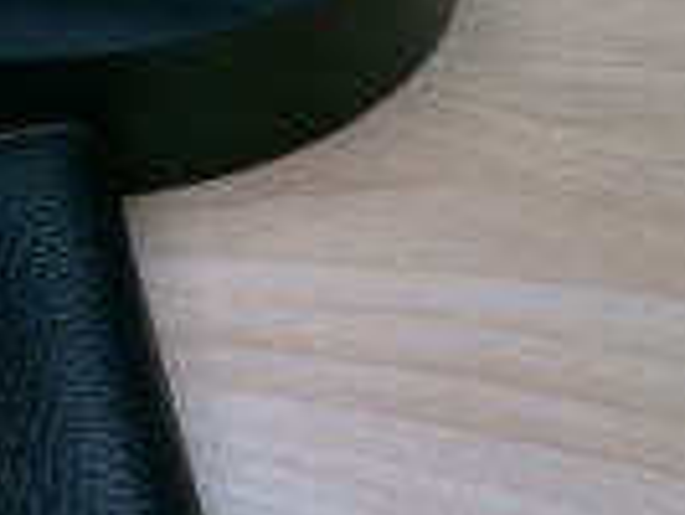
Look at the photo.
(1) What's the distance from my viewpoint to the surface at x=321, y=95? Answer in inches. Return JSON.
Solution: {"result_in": 8.1}
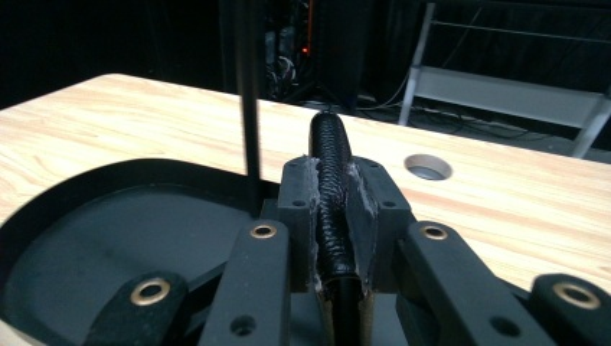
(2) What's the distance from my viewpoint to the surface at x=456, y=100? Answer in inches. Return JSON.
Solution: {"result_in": 57.4}
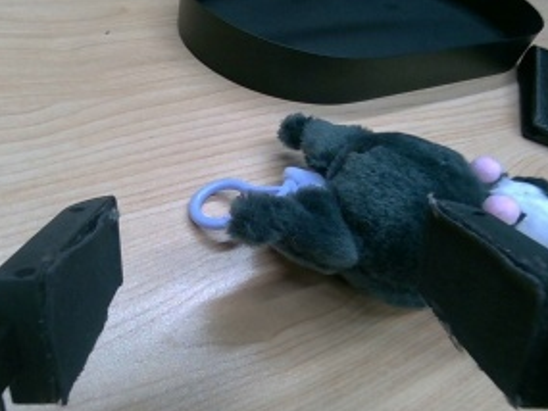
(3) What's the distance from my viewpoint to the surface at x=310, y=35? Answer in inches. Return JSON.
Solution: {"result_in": 11.5}
